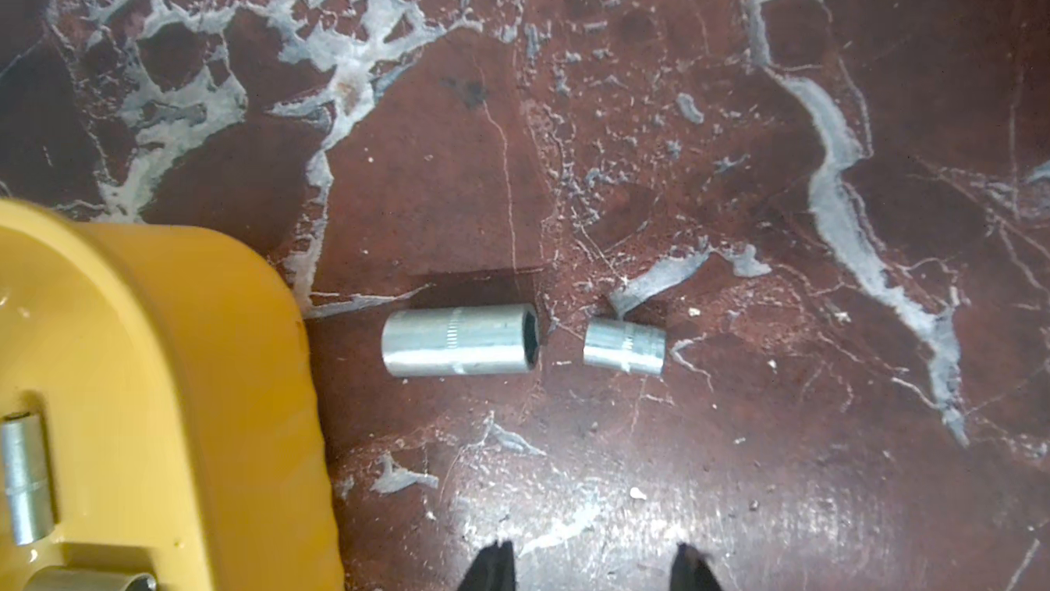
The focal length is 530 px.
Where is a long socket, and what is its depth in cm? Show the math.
Location: (23, 434)
Endpoints: (18, 412), (34, 542)
Span in pixels = sqrt((34 - 18)^2 + (542 - 412)^2) = 131 px
Real span ≈ 4.9 cm
Distance = focal length * real span / span in pixels = 530 * 4.9 / 131 = 19.8 cm
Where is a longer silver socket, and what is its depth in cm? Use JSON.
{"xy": [470, 340], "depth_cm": 15.9}
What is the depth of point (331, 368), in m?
0.189
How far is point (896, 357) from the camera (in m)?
0.158
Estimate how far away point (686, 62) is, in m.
0.157
